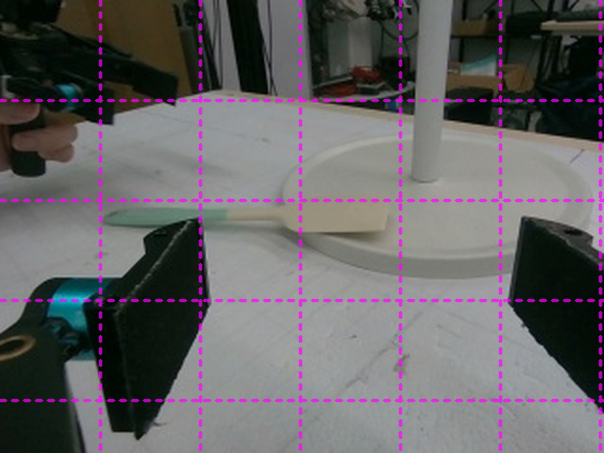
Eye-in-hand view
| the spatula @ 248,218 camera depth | 0.27 meters. |
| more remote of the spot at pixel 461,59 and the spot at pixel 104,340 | The spot at pixel 461,59. |
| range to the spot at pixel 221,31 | 1.84 meters. |
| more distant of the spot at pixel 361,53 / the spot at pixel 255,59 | The spot at pixel 361,53. |
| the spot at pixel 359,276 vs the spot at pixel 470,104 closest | The spot at pixel 359,276. |
